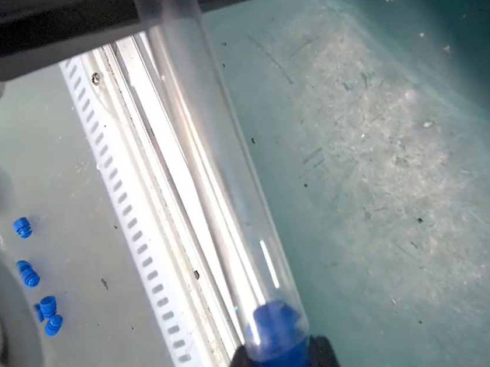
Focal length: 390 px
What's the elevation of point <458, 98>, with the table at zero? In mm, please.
0 millimetres
